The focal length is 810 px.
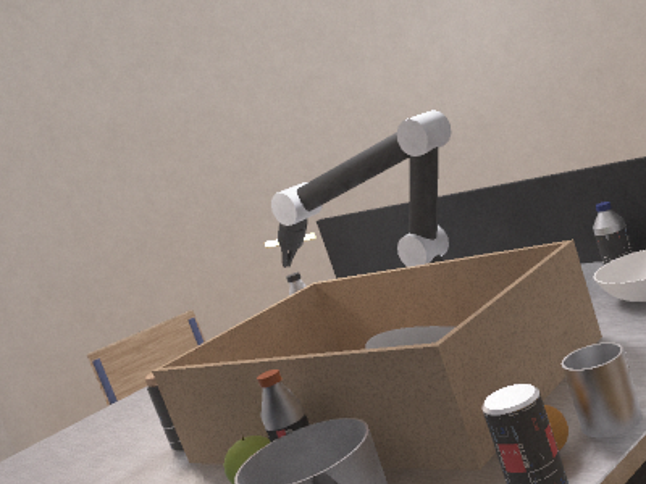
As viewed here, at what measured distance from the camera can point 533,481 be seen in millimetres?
846

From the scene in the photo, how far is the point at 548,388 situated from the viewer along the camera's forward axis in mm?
1132

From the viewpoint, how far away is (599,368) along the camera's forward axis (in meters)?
0.930

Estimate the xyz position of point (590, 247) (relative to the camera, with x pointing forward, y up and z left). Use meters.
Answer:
(1.705, -0.013, -0.581)

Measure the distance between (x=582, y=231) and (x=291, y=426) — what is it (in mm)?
895

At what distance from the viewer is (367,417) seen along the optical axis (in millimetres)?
1095

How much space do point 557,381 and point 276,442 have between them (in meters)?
0.410

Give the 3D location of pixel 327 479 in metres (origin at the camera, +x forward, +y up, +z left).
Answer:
(0.885, -0.256, -0.006)

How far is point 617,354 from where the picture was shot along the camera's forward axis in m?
0.978

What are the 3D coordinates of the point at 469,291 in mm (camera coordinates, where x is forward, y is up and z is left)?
(1406, -87, -256)

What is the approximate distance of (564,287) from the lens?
3.957 ft

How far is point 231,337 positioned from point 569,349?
61.6cm

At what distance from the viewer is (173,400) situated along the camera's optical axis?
1387 millimetres

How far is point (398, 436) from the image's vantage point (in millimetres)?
1069

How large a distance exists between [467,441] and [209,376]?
0.468 meters

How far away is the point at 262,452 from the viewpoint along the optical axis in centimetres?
107.4
